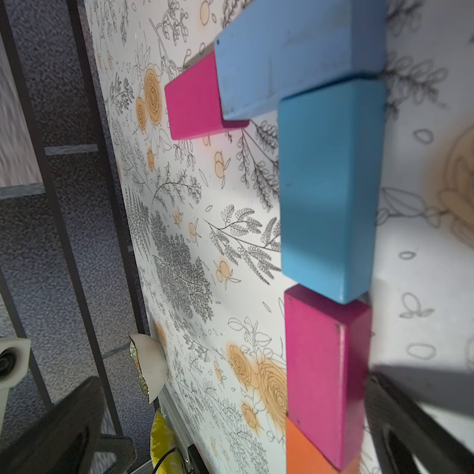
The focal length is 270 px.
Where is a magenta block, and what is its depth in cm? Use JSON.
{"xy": [326, 326], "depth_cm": 9.3}
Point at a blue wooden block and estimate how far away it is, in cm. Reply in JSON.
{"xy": [331, 119], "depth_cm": 7.5}
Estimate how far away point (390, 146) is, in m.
0.077
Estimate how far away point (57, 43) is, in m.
0.379
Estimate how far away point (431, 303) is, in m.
0.077
